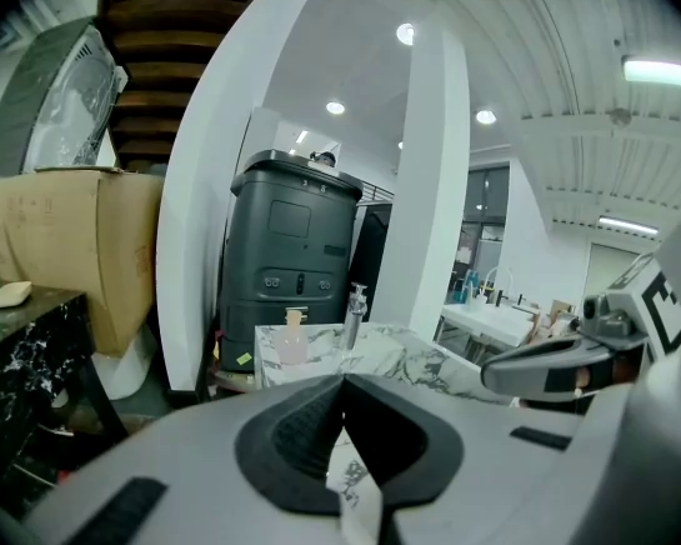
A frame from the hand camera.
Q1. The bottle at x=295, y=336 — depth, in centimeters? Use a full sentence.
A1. In camera coordinates, the bottle at x=295, y=336 has a depth of 37.2 centimeters.

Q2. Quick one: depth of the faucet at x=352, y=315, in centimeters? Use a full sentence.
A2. Looking through the camera, the faucet at x=352, y=315 is about 43.7 centimeters away.

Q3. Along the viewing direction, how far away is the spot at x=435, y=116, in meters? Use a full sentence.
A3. The z-distance from the camera to the spot at x=435, y=116 is 0.604 meters.

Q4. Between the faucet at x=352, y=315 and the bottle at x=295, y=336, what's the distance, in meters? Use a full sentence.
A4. Going straight from the faucet at x=352, y=315 to the bottle at x=295, y=336 covers 0.143 meters.

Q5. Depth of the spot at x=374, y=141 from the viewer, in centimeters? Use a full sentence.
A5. The camera is separated from the spot at x=374, y=141 by 534.2 centimeters.

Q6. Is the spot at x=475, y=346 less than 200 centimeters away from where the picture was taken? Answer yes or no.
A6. Yes

